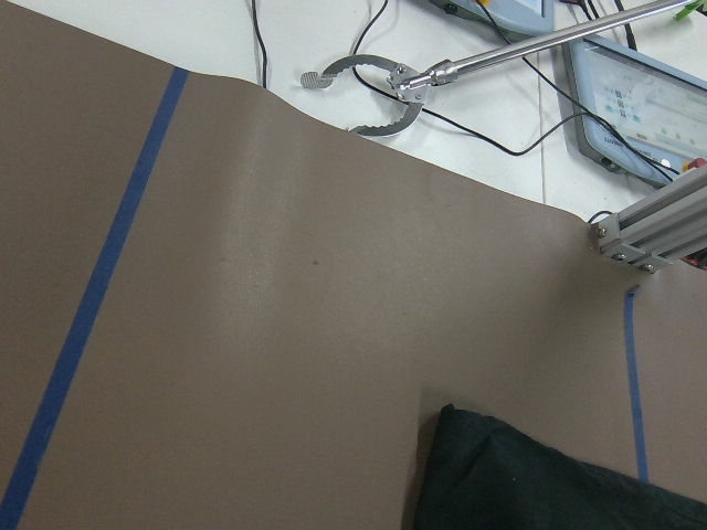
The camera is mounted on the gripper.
1. What's the range from the camera to the aluminium post at (652,232)?
roughly 412 millimetres
2. Range to the spot at (297,272)?
roughly 337 millimetres
3. how far the aluminium post at (652,232) from the spot at (105,166)
roughly 405 millimetres
